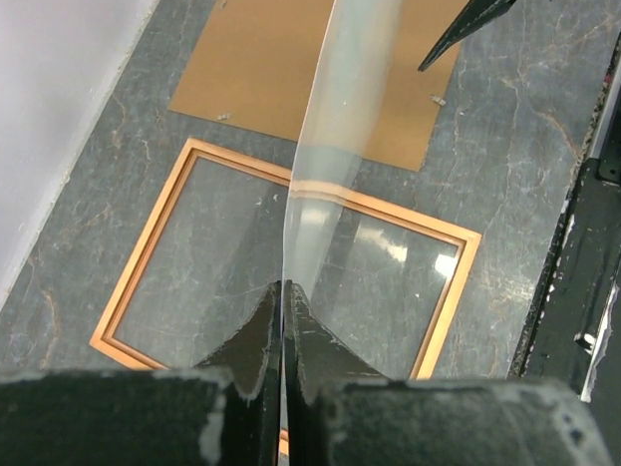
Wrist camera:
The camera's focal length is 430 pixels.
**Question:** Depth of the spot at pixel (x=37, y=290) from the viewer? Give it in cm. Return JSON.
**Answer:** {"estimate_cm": 65}

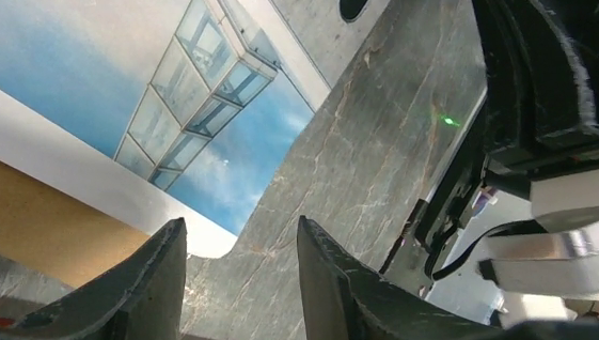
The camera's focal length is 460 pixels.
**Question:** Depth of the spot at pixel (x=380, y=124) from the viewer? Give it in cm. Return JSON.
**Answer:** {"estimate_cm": 26}

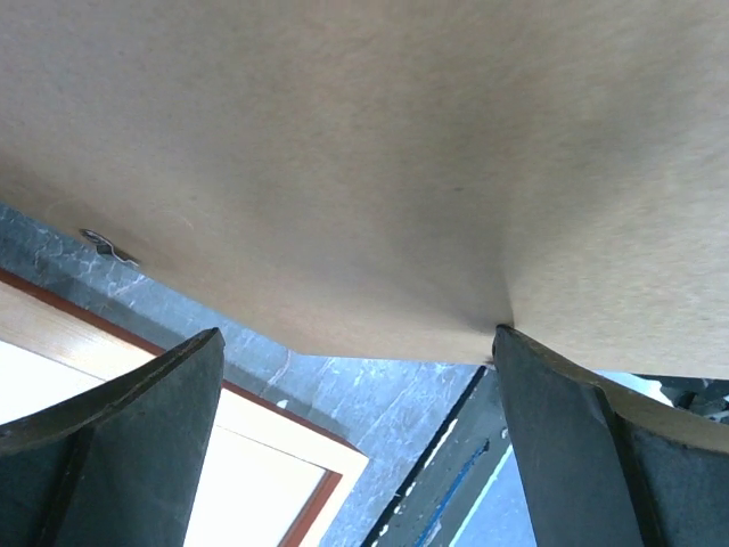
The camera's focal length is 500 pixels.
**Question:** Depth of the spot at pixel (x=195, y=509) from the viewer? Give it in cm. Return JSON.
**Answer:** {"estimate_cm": 22}

